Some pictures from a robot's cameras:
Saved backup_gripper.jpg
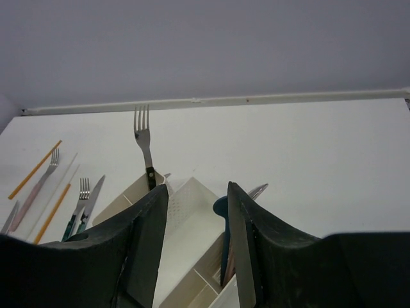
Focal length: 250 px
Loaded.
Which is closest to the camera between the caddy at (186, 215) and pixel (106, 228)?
pixel (106, 228)
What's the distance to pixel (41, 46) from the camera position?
628 millimetres
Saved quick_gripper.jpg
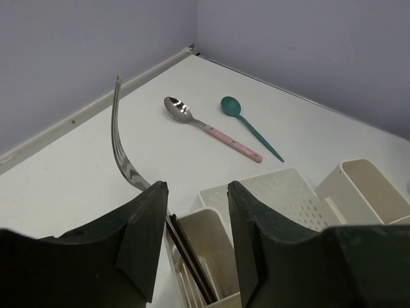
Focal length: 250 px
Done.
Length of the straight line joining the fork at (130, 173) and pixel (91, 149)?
277 millimetres
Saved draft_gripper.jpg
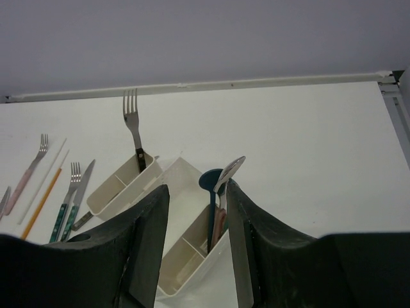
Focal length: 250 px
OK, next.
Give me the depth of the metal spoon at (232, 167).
269 millimetres
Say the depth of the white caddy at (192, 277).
310 millimetres
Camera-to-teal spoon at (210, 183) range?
312 millimetres
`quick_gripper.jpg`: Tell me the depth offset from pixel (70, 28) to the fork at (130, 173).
-227 millimetres
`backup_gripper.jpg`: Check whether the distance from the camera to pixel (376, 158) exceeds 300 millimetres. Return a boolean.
true
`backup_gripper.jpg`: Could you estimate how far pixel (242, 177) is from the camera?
518 millimetres
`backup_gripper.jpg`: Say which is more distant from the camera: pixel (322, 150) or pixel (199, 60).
pixel (199, 60)
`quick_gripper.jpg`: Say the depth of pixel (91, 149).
392 millimetres
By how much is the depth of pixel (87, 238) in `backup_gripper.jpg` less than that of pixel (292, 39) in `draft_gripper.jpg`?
497 millimetres
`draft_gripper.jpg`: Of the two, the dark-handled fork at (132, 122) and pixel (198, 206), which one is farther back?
pixel (198, 206)
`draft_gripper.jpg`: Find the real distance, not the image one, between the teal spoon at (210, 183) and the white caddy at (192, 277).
118 millimetres
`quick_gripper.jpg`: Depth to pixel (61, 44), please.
378 millimetres
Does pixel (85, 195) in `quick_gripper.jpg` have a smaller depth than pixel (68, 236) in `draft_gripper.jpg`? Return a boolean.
true
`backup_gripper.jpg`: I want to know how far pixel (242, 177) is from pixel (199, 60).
295 millimetres
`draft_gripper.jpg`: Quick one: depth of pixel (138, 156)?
425 millimetres
